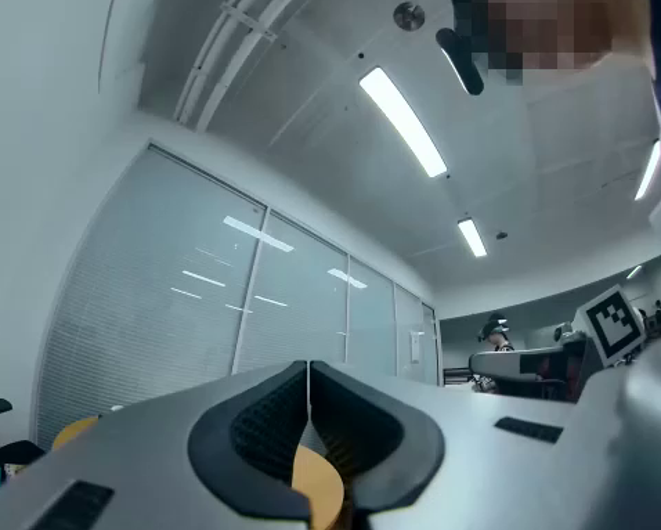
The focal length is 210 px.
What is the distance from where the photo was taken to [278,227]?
5.623 feet

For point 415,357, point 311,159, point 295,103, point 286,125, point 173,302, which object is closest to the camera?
point 173,302

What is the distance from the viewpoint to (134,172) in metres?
0.908

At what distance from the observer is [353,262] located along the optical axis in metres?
2.406

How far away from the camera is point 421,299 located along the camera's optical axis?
3.772 metres

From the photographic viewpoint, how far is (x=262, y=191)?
5.436ft

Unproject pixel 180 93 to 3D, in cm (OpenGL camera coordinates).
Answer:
(-123.4, 147.4, -118.9)

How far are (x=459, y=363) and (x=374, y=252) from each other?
145.86 inches

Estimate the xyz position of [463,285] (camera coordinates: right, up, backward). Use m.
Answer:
(2.672, -0.417, -3.867)

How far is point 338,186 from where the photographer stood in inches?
102.59

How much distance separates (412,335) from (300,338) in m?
2.236

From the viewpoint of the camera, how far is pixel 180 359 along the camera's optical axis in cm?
93.8

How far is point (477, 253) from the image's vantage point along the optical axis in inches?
123.02

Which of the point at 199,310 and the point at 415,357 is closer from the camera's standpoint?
the point at 199,310

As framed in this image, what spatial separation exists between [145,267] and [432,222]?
3.881 m

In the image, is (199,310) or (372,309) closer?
(199,310)

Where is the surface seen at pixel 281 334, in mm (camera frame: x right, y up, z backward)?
(-358, -517, -1477)

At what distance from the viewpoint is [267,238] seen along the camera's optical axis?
1598 millimetres

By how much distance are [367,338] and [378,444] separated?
2.335 m

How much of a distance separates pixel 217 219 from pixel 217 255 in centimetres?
26.6

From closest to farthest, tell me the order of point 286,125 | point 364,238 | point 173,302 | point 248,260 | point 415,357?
point 173,302 < point 248,260 < point 286,125 < point 364,238 < point 415,357

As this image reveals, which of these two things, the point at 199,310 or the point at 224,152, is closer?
the point at 199,310

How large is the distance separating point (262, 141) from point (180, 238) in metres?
1.301
